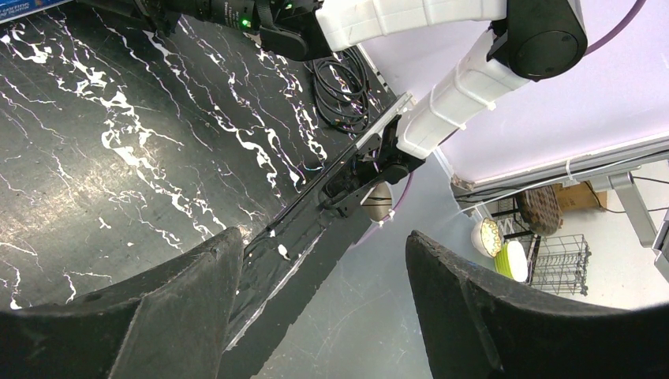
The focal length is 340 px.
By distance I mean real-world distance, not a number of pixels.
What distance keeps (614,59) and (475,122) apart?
10.27 inches

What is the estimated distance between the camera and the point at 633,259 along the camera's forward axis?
236.2 centimetres

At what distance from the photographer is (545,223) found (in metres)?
1.480

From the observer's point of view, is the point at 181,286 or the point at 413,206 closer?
the point at 181,286

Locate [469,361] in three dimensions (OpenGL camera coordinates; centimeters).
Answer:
(3.5, -4.1, -8.3)

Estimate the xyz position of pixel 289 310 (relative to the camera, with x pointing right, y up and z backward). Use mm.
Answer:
(-56, -169, -489)

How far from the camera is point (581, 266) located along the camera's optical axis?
2.417 metres

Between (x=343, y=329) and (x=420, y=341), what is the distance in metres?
0.201

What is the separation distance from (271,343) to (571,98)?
69.6cm

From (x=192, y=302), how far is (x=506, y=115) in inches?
31.13

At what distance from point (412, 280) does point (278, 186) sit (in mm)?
408

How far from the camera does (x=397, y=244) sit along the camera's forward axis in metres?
0.673

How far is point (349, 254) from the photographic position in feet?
1.924

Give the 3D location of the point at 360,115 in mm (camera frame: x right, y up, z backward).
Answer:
(66, 155, -689)

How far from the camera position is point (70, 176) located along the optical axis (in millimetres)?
361

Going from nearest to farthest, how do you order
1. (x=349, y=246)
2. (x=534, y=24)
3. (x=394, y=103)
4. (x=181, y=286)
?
(x=181, y=286) → (x=534, y=24) → (x=349, y=246) → (x=394, y=103)

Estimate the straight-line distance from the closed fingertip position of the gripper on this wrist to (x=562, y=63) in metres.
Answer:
0.307

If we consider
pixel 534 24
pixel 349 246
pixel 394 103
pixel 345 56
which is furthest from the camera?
pixel 394 103

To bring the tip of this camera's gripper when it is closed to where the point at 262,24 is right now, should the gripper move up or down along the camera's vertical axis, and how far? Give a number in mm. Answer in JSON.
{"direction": "up", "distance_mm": 201}

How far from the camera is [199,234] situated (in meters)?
0.433

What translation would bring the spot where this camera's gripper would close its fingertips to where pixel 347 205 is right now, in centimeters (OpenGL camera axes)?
(3.6, -0.5, -44.9)

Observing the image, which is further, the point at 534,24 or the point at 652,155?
the point at 652,155

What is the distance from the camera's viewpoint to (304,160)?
573 millimetres

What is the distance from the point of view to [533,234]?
1.536 m

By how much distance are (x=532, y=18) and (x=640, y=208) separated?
61.6 centimetres

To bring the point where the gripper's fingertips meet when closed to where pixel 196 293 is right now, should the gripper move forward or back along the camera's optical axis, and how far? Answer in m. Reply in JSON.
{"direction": "back", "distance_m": 0.053}

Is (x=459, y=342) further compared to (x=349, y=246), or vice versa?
(x=349, y=246)
